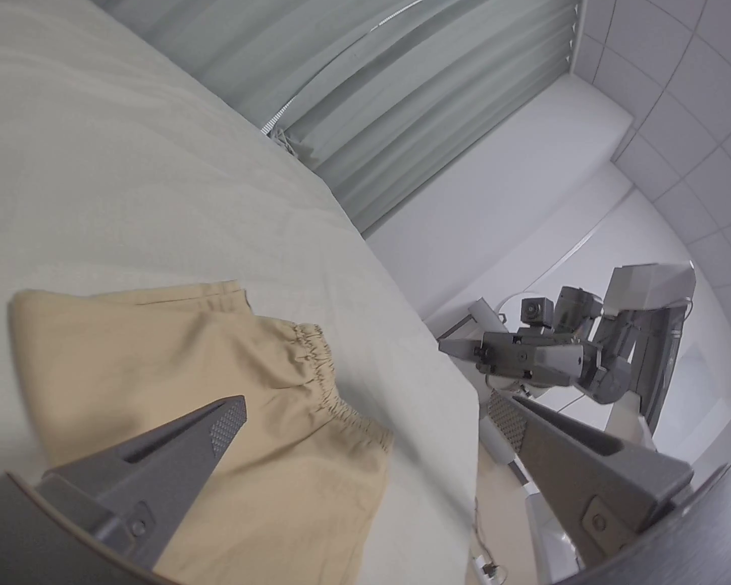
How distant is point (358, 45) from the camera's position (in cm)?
87.0

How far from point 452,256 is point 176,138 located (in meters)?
1.982

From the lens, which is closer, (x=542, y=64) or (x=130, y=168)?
(x=130, y=168)

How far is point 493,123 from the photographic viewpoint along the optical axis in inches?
71.00

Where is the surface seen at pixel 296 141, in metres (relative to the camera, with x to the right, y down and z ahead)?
(-0.359, -0.773, 1.186)

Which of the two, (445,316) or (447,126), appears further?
(445,316)

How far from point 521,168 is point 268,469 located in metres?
2.422

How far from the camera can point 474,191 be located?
194.8cm

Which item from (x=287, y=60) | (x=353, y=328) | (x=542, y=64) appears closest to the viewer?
(x=353, y=328)

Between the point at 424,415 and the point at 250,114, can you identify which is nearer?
the point at 424,415

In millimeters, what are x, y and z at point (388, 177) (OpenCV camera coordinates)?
(171, -825, 1776)

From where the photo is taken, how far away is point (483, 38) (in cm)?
102.5

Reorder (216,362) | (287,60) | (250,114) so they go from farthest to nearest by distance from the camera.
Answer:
(250,114)
(287,60)
(216,362)

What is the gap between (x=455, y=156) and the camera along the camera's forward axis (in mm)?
1970

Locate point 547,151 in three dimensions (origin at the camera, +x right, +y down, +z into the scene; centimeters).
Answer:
(154.2, -115.2, 173.1)

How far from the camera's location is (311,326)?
0.275m

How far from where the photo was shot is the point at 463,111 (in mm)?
1532

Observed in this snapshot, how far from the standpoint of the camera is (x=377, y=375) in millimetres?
436

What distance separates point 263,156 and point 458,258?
1.678 m

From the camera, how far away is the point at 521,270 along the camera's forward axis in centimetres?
235.2

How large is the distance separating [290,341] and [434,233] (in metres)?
1.992

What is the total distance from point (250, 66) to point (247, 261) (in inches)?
39.14

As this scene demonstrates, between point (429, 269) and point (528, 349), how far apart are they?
1.900 meters
